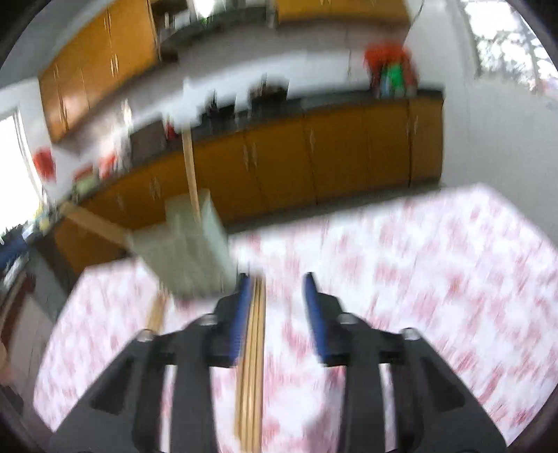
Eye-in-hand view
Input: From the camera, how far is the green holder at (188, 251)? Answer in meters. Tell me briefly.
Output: Roughly 0.26m.
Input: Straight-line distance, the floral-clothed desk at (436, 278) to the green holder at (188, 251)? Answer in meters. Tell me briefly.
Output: Straight line: 0.36m.
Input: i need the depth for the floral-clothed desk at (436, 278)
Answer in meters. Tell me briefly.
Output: Approximately 0.25m.
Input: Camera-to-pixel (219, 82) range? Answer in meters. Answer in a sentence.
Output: It's roughly 1.50m from the lens.
